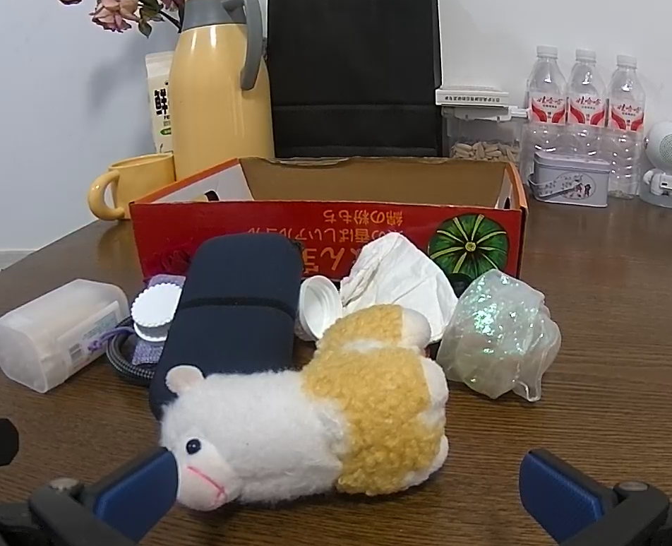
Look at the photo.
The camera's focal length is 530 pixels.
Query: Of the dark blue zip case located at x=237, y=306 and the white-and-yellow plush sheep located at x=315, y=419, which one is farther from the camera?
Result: the dark blue zip case
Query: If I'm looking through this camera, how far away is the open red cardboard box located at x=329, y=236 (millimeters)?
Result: 399 mm
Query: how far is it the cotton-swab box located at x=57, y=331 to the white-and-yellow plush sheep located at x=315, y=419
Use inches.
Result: 7.8 in
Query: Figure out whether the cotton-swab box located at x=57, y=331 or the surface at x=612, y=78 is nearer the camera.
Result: the cotton-swab box located at x=57, y=331
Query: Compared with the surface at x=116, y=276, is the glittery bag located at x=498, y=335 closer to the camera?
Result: yes
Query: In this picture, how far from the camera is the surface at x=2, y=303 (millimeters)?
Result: 443 mm
